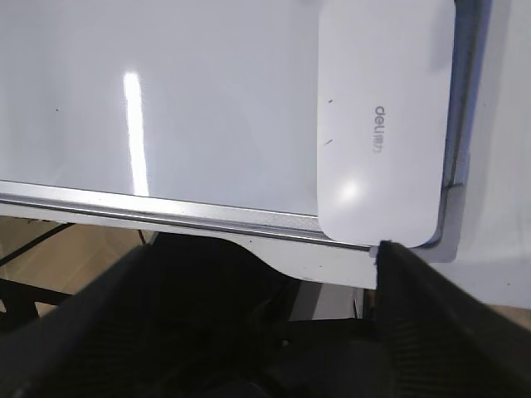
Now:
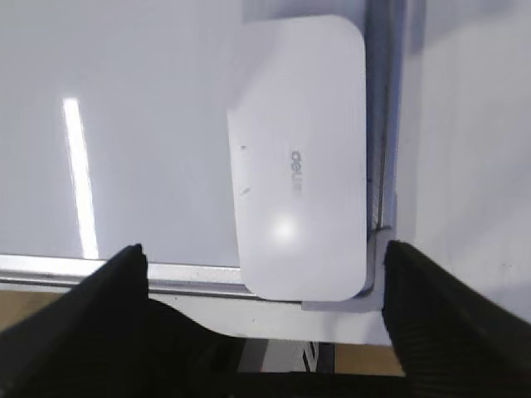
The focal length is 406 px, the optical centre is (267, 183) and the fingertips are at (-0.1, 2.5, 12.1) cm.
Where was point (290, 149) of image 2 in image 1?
[374, 105]
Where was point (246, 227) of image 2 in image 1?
[326, 175]
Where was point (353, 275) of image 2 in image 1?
[423, 227]
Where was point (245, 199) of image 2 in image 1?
[327, 149]
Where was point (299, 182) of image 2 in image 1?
[381, 134]
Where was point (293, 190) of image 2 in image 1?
[373, 143]
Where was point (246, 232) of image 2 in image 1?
[325, 179]
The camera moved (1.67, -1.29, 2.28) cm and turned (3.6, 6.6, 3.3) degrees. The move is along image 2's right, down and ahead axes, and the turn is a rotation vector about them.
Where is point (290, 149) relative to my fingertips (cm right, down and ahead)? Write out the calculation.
Same point in image 1: (374, 105)
Lens distortion: small
Without the rotation = (374, 105) rotated by (-3.6, -6.6, -3.3) degrees = (321, 128)
Shift in x = 321 − 290 = 31 px
Pixels from centre = 321 − 267 = 54 px
Depth = (focal length × move right − pixels from centre × move ahead) / shift = (406 × 1.67 − 54 × 2.28) / 31 = (678.02 − 123.12) / 31 = 554.9 / 31 = 17.9 cm
Right of the camera = (x − centre x) × depth / focal length = (290 − 267) × 17.9 / 406 = 1.0 cm
Down from the camera = (y − centre y) × depth / focal length = (149 − 183) × 17.9 / 406 = -1.5 cm
Offset = (right, down, depth) − fingertips = (1.0, -1.5, 17.9) − (-0.1, 2.5, 12.1) = (1.1, -4.0, 5.8) cm
Between the fingers? no
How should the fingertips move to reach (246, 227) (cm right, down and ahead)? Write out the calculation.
Same point in image 1: (326, 175)
Lens distortion: small
Without the rotation = (326, 175) rotated by (-3.6, -6.6, -3.3) degrees = (279, 198)
Shift in x = 279 − 246 = 33 px
Pixels from centre = 279 − 267 = 12 px
Depth = (focal length × move right − pixels from centre × move ahead) / shift = (406 × 1.67 − 12 × 2.28) / 33 = (678.02 − 27.36) / 33 = 650.66 / 33 = 19.7 cm
Right of the camera = (x − centre x) × depth / focal length = (246 − 267) × 19.7 / 406 = -1.0 cm
Down from the camera = (y − centre y) × depth / focal length = (227 − 183) × 19.7 / 406 = 2.1 cm
Offset = (right, down, depth) − fingertips = (-1.0, 2.1, 19.7) − (-0.1, 2.5, 12.1) = (-0.9, -0.4, 7.6) cm
Between the fingers? no
